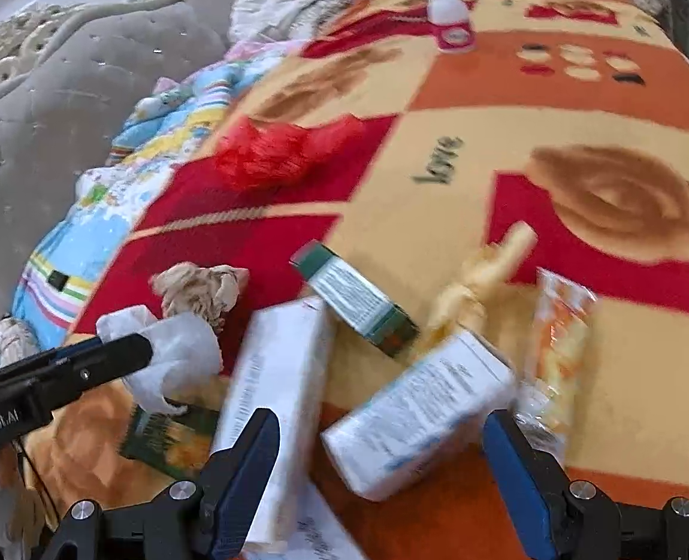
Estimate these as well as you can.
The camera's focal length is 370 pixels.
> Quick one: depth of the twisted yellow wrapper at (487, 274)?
15.7cm.
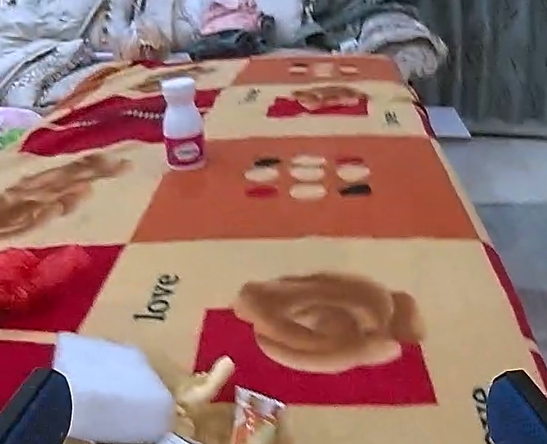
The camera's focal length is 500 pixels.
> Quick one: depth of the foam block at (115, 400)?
22.4cm.
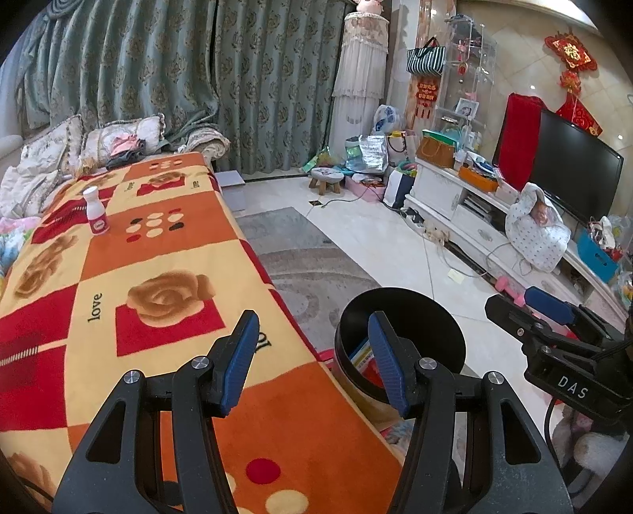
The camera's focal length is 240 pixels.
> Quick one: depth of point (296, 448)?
17.7cm.
